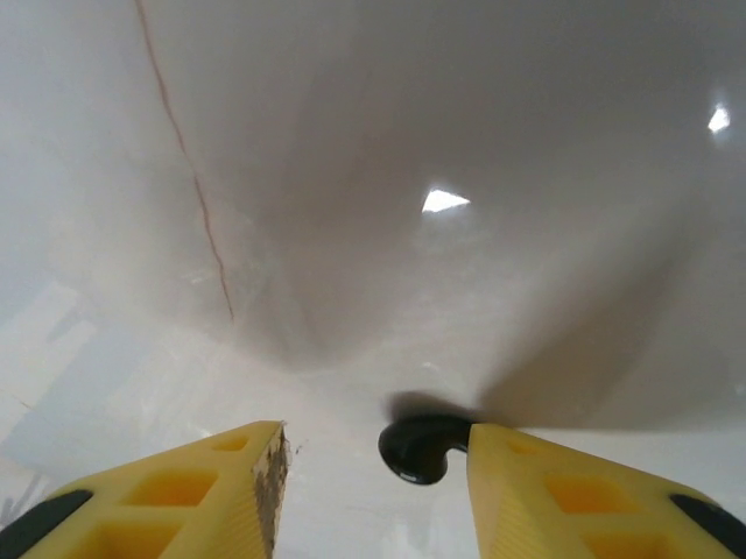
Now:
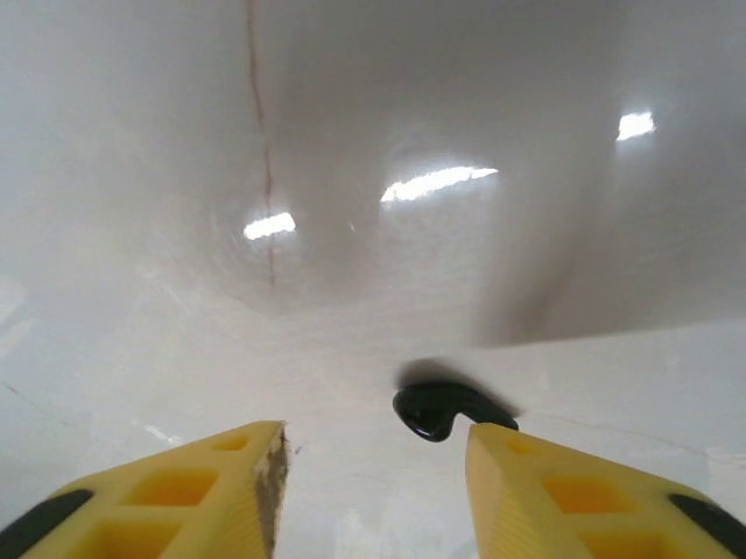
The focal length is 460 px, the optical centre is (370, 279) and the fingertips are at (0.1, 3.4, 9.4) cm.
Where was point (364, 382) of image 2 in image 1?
[354, 410]
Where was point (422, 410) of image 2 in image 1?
[409, 449]
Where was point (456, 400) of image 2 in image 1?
[446, 436]
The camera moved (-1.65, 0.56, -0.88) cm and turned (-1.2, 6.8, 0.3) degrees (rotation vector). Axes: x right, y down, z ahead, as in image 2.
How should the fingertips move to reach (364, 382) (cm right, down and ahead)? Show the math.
In image 1: (354, 410)
Lens distortion: small
Without the rotation = (354, 410) rotated by (1.2, -6.8, -0.3) degrees = (300, 401)
Shift in x = 300 - 364 = -64 px
Pixels from centre = 300 - 370 = -70 px
Depth = (focal length * move right - pixels from centre * move ahead) / shift = (460 * (-1.65) - (-70) * (-0.88)) / (-64) = (-759 - 61.6) / (-64) = -820.6 / (-64) = 12.8 cm
Right of the camera = (x - centre x) * depth / focal length = (364 - 370) * 12.8 / 460 = -0.2 cm
Down from the camera = (y - centre y) * depth / focal length = (382 - 279) * 12.8 / 460 = 2.9 cm
From the fingertips = (right, down, depth) - fingertips = (-0.2, 2.9, 12.8) - (0.1, 3.4, 9.4) = (-0.3, -0.5, 3.4) cm
Between the fingers? no
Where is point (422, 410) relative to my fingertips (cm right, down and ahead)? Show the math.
In image 1: (409, 449)
Lens distortion: small
Without the rotation = (409, 449) rotated by (1.2, -6.8, -0.3) degrees = (355, 438)
Shift in x = 355 - 422 = -67 px
Pixels from centre = 355 - 370 = -15 px
Depth = (focal length * move right - pixels from centre * move ahead) / shift = (460 * (-1.65) - (-15) * (-0.88)) / (-67) = (-759 - 13.2) / (-67) = -772.2 / (-67) = 11.5 cm
Right of the camera = (x - centre x) * depth / focal length = (422 - 370) * 11.5 / 460 = 1.3 cm
Down from the camera = (y - centre y) * depth / focal length = (410 - 279) * 11.5 / 460 = 3.3 cm
From the fingertips = (right, down, depth) - fingertips = (1.3, 3.3, 11.5) - (0.1, 3.4, 9.4) = (1.2, -0.1, 2.1) cm
Between the fingers? no
